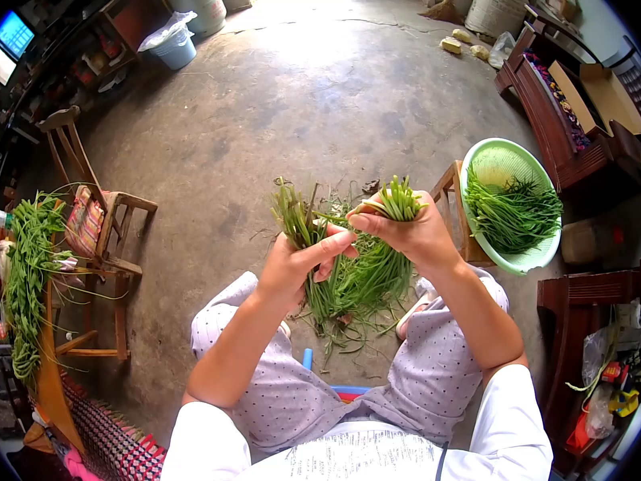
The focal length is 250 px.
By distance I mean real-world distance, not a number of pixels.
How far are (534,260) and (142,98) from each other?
2029mm

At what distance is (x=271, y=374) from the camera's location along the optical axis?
0.376m

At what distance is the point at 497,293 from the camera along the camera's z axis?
0.328 metres

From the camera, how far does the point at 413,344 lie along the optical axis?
496mm

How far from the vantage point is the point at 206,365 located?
26.9 cm

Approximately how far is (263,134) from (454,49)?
1.213 meters

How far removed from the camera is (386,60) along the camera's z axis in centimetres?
97.8

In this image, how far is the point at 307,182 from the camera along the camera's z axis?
878mm

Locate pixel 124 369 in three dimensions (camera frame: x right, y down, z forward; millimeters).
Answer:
(-958, 642, 800)

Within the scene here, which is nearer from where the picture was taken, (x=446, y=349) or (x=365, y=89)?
(x=446, y=349)

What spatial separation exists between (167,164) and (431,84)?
1329 mm

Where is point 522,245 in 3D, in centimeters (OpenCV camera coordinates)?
(52.1, 1.1, 47.9)

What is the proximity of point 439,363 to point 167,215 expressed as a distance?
1.080 meters

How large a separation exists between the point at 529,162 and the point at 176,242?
124.2 cm

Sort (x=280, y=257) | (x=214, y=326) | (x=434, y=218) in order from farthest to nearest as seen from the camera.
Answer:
1. (x=214, y=326)
2. (x=280, y=257)
3. (x=434, y=218)

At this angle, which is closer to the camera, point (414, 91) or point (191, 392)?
point (191, 392)

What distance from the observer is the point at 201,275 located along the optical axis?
0.860 metres

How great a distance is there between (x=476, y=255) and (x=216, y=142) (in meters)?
1.055

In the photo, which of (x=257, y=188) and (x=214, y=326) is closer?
(x=214, y=326)

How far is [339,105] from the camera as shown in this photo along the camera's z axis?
938 mm

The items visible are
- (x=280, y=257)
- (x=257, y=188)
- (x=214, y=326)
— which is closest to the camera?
(x=280, y=257)

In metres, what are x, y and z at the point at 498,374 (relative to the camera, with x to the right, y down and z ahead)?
(0.251, 0.186, 0.239)

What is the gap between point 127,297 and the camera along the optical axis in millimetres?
858
